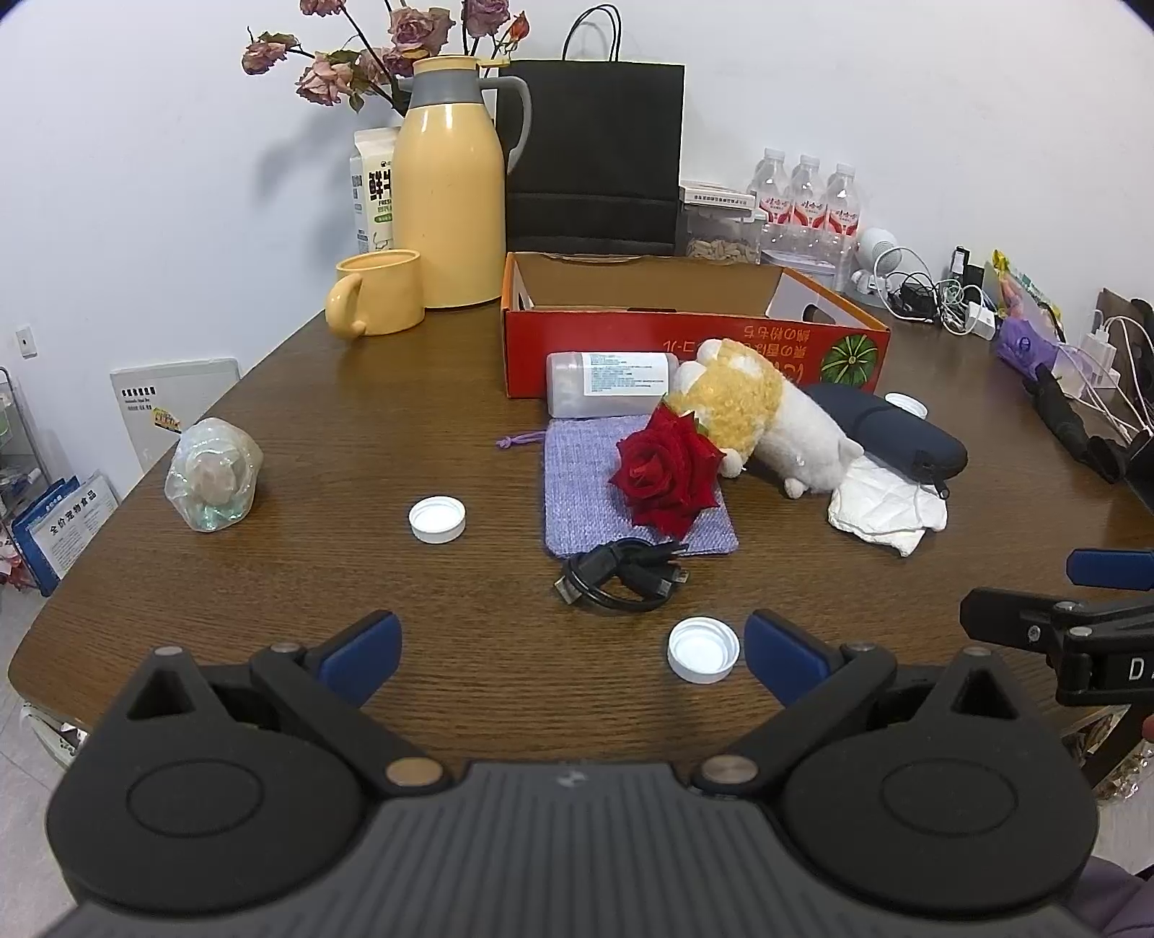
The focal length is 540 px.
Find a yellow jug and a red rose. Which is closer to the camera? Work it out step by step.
Yellow jug: pixel (451, 170), depth ≈ 51.2 cm
Red rose: pixel (667, 473), depth ≈ 24.6 cm
Comparison: 24.6 < 51.2
Closer: red rose
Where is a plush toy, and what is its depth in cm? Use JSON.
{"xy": [743, 402], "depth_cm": 26.5}
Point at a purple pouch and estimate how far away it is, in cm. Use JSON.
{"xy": [1019, 346], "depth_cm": 56.3}
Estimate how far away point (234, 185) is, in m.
0.714
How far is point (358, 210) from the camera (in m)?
0.623
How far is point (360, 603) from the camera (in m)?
0.235
